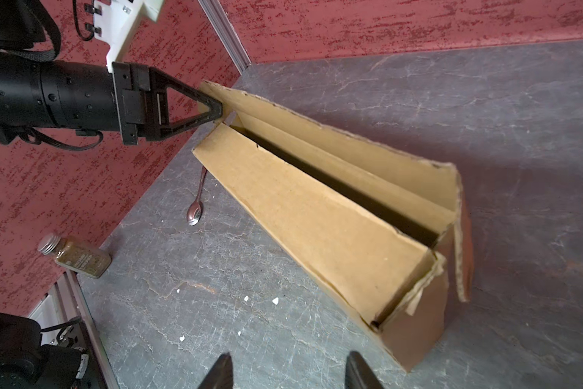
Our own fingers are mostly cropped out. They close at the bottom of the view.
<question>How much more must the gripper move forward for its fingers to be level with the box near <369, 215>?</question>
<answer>approximately 0.078 m</answer>
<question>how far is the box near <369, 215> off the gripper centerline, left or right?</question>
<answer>right by 0.050 m</answer>
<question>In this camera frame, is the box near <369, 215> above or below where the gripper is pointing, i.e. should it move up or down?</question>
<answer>up</answer>
